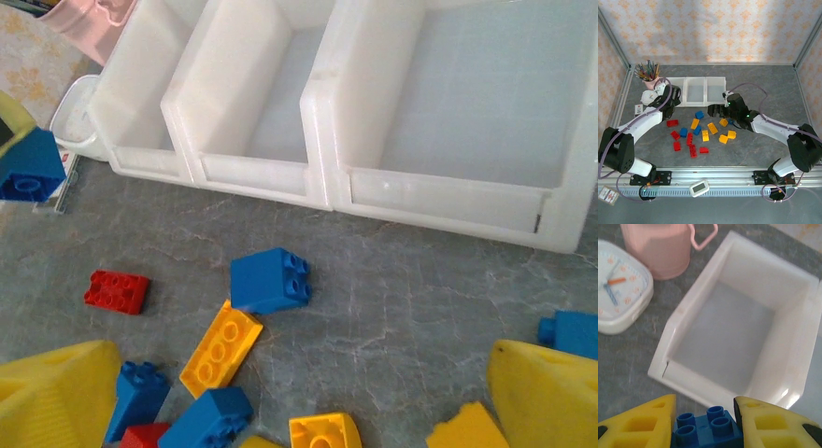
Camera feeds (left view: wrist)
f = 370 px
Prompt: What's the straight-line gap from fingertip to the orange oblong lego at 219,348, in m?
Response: The fingertips are 0.175 m from the orange oblong lego at 219,348.

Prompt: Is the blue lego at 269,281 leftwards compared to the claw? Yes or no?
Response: yes

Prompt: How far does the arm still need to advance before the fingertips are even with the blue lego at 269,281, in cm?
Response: Approx. 11.3 cm.

